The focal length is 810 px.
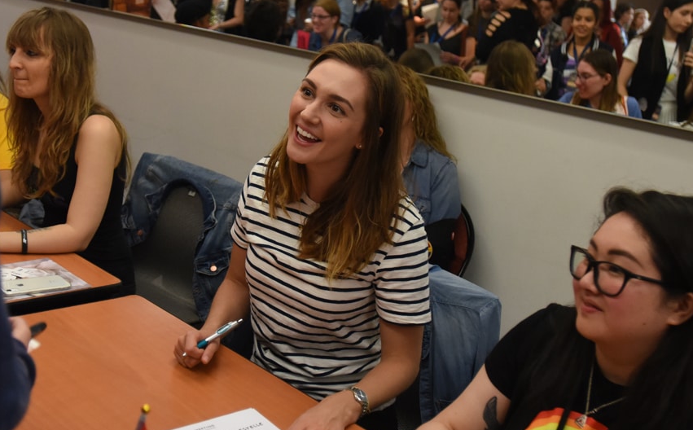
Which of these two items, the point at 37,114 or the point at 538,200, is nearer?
the point at 37,114

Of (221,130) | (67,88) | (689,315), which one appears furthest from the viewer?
(221,130)

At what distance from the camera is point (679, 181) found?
2678mm

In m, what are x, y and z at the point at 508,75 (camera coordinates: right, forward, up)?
(0.62, 3.16, 0.54)

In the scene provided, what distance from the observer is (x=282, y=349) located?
1.93 metres

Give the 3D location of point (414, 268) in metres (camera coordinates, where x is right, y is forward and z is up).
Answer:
(0.15, 1.79, -0.12)

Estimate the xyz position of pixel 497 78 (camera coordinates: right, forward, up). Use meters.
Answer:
(0.58, 3.17, 0.53)

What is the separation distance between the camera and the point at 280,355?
194 cm

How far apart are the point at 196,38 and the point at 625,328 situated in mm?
3258

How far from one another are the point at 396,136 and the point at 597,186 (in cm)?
123

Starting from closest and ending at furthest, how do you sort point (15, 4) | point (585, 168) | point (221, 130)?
point (585, 168), point (221, 130), point (15, 4)

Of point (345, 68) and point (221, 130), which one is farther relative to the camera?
point (221, 130)

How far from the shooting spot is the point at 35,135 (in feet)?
8.24

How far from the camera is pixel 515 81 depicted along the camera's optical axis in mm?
3120

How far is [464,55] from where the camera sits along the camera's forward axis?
383 cm

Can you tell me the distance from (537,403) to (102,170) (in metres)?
1.47

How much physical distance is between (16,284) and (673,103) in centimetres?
223

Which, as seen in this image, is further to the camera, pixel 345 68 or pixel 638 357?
pixel 345 68

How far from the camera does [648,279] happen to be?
1.31 metres

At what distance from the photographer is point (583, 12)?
3.51 metres

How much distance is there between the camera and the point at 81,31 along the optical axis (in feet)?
8.07

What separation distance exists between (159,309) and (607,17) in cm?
244

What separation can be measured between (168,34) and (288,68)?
3.21 feet
